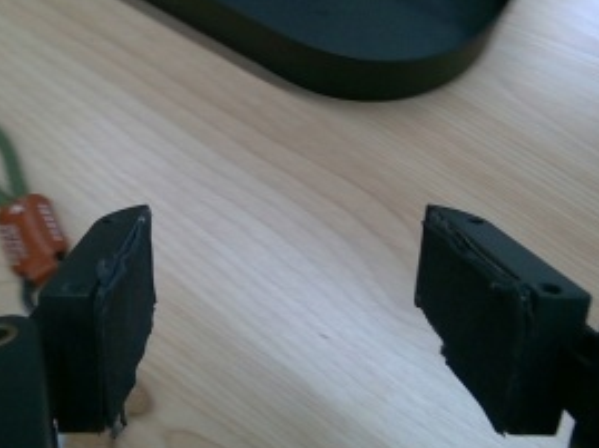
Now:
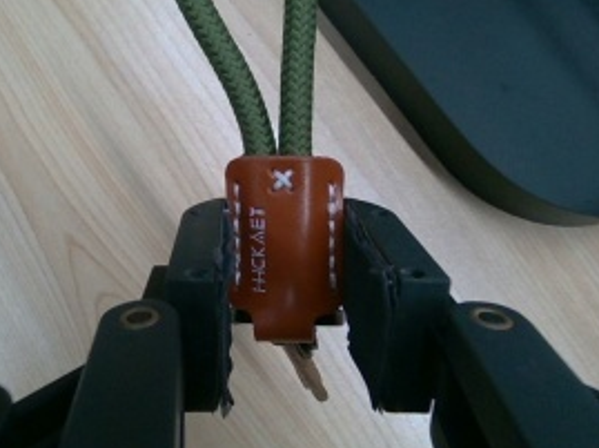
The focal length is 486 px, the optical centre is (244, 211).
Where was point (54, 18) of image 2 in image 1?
out of view
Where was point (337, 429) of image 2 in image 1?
[266, 335]
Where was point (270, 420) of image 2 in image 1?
[194, 349]
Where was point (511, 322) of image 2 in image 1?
on the gripper
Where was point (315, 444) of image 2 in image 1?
[248, 359]
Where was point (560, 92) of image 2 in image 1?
[369, 4]
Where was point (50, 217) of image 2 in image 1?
out of view
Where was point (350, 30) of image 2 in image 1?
[175, 5]
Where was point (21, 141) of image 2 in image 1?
out of view
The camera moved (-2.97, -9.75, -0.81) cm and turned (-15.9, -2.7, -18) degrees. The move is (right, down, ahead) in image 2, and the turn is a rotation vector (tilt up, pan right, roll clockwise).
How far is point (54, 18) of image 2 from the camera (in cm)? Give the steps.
In image 1: out of view, so can't triangulate
Depth by eye ≈ 24.3 cm
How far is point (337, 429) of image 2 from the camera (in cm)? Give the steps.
In image 1: (266, 335)
Lens distortion: small
Without the rotation = (266, 335) rotated by (15.9, 2.7, 18) degrees = (270, 204)
Shift in y = 204 - 429 = -225 px
Pixels from centre = 204 - 211 = -7 px
Depth = (focal length * move down - pixels from centre * move ahead) / shift = (486 * (-9.75) - (-7) * (-0.81)) / (-225) = (-4738.5 - 5.67) / (-225) = -4744.17 / (-225) = 21.1 cm
